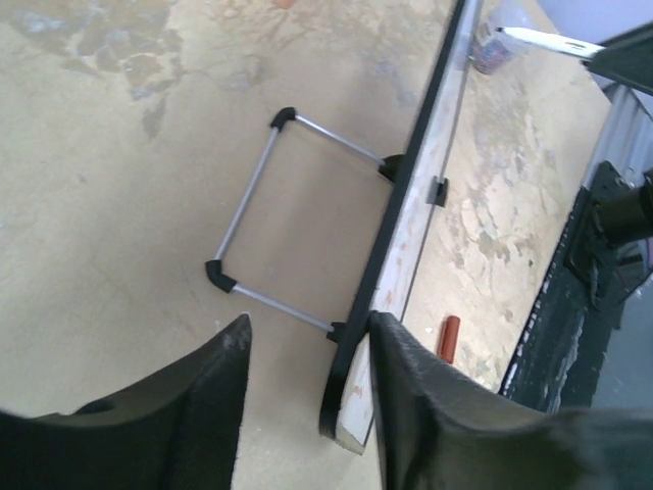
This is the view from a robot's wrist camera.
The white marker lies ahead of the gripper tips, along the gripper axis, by 20.7 cm.
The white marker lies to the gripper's right.
